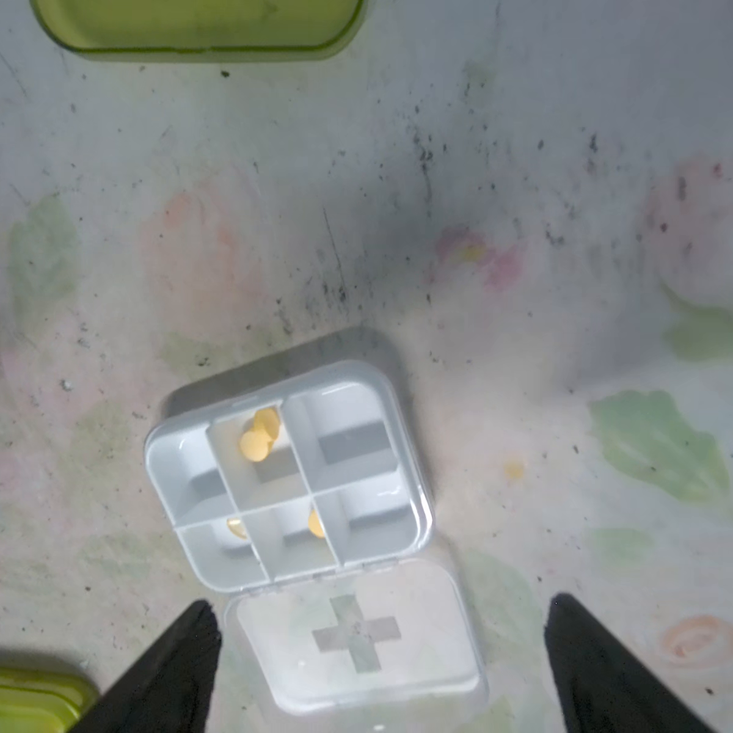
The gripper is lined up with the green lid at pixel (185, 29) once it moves 58 mm left and 120 mm up.
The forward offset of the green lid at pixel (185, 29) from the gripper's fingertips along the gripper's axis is 93 mm.
